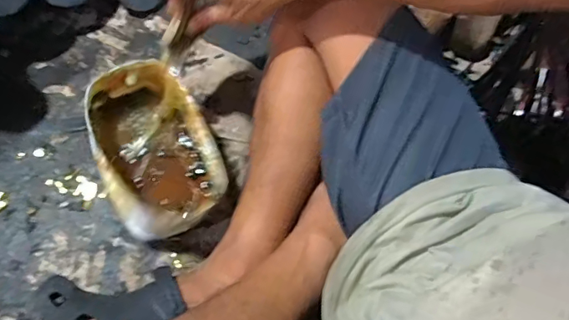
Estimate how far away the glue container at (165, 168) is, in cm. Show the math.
Edges: (110, 68), (192, 228)
True size ≈ 22.2 cm
Size in the image = √((192 − 110)² + (228 − 68)²) = 180 px
Focal length ≈ 480 px
Depth = focal length × true size ÷ size in the image = 480 × 22.2 ÷ 180 = 59.2 cm
